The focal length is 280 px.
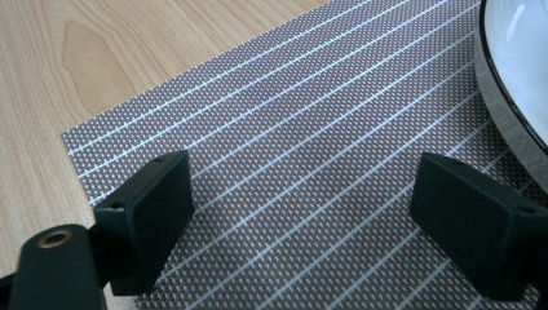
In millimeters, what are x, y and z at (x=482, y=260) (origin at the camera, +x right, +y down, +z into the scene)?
(47, 24, 62)

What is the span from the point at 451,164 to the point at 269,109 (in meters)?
0.07

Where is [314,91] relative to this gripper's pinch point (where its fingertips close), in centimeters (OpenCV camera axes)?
(1.0, -3.5, 1.4)

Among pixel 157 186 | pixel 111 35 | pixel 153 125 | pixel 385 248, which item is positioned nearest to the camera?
pixel 157 186

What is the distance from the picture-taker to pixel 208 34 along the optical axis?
0.15m

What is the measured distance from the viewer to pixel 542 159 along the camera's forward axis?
0.08 meters

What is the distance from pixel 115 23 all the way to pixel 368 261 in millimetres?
168

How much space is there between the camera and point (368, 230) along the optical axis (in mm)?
97

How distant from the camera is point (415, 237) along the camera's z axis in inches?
3.79

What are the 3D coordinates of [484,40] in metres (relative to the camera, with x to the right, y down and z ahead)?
(0.073, -0.039, 0.096)

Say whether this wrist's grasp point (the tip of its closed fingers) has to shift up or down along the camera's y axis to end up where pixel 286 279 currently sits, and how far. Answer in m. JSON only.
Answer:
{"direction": "down", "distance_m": 0.034}

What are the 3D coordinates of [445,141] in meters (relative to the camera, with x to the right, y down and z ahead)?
(0.070, -0.005, 0.114)

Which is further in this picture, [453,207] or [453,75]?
[453,75]

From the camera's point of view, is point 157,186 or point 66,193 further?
point 66,193

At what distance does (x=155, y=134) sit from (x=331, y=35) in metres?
0.10

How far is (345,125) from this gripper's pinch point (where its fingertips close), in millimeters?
29

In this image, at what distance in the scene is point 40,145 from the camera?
11.5 centimetres

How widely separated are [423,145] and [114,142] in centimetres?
12.6

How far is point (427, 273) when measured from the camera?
3.57 inches

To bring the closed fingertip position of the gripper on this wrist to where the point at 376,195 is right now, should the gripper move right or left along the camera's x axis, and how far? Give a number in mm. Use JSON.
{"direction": "right", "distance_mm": 29}

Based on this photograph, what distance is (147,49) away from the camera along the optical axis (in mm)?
141

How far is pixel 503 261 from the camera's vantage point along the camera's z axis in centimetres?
5.7

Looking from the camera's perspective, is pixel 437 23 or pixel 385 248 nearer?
pixel 385 248

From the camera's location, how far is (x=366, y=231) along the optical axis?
0.10 meters

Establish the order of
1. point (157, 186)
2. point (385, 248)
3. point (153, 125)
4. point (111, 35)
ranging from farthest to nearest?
point (111, 35)
point (153, 125)
point (385, 248)
point (157, 186)

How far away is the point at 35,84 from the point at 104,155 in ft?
0.19

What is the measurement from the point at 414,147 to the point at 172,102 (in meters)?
0.10
